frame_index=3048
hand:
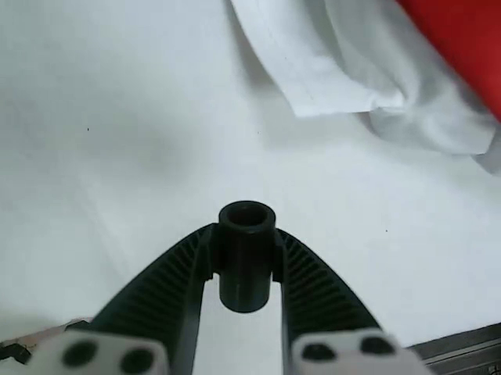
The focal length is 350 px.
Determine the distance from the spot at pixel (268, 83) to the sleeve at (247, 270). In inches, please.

3.8

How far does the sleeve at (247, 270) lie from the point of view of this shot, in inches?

5.1

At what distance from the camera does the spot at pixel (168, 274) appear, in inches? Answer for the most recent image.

4.1

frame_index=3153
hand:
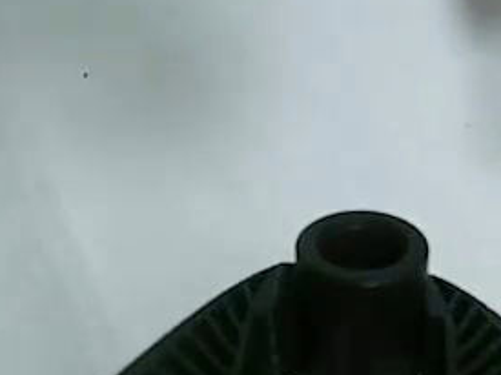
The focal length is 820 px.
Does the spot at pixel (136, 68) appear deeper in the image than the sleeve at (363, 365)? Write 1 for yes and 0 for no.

1

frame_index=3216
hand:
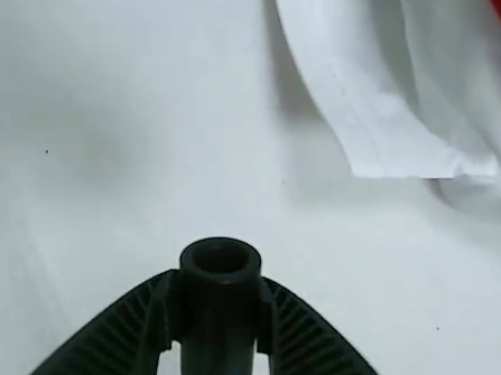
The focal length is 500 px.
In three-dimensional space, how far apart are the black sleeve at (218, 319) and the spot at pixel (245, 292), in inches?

0.4

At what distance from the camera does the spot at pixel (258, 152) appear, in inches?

7.5

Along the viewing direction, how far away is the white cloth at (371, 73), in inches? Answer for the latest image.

7.1

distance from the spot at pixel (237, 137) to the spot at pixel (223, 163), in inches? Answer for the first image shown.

0.6

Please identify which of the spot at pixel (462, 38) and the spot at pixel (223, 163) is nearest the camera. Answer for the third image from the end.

spot at pixel (462, 38)

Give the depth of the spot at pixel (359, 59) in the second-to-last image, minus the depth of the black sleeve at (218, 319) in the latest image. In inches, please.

2.3

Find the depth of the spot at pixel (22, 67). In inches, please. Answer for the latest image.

7.0

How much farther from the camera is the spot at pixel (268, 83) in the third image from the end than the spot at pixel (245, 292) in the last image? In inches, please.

2.1

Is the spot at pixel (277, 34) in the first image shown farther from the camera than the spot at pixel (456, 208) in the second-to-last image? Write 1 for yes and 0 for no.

0

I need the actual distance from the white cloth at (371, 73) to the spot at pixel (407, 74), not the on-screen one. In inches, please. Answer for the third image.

0.5

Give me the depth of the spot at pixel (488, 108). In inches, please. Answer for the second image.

7.3

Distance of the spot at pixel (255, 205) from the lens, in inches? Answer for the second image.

7.9

